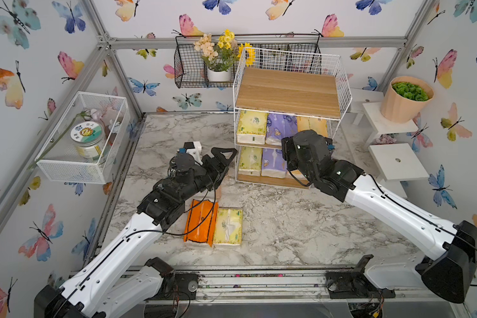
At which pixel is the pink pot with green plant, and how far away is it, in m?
(405, 98), 0.788 m
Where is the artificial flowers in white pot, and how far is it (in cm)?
(219, 62), 93.9 cm
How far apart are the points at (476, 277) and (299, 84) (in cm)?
75.6
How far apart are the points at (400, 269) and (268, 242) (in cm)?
41.1
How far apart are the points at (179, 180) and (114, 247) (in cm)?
17.3
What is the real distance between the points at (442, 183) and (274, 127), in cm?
59.3
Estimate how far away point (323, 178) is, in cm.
53.8
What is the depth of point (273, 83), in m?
0.75
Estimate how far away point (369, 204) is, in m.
0.49
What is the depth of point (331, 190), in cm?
51.9
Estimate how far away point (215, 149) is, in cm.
64.4
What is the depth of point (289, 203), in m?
0.93
